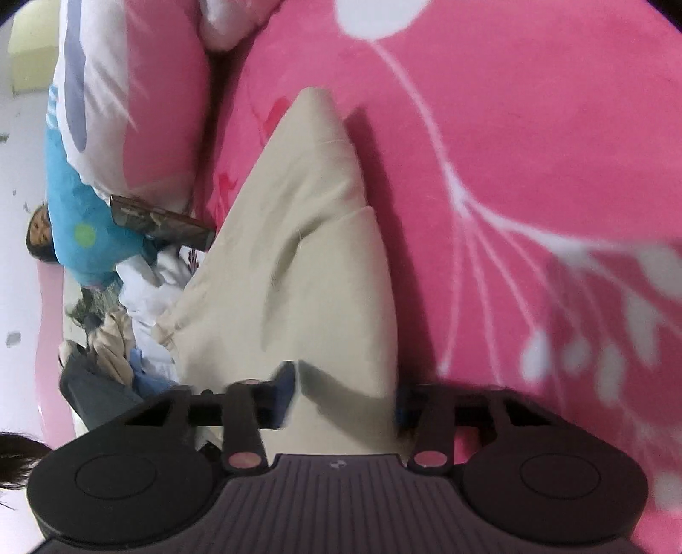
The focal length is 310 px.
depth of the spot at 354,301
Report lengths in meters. 0.12 meters.
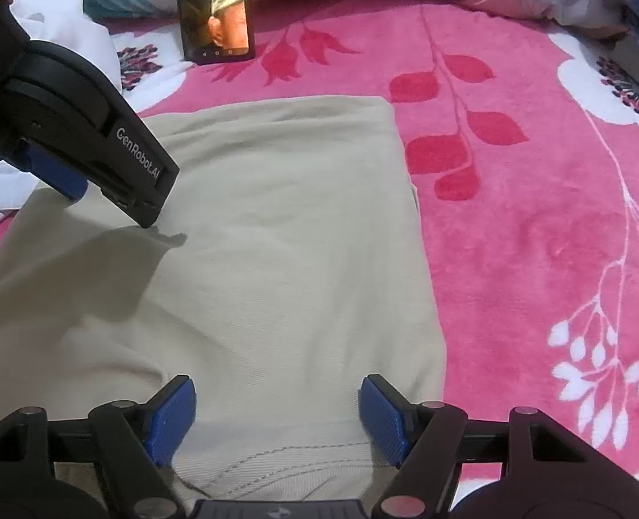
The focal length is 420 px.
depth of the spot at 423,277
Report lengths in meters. 0.19 meters.
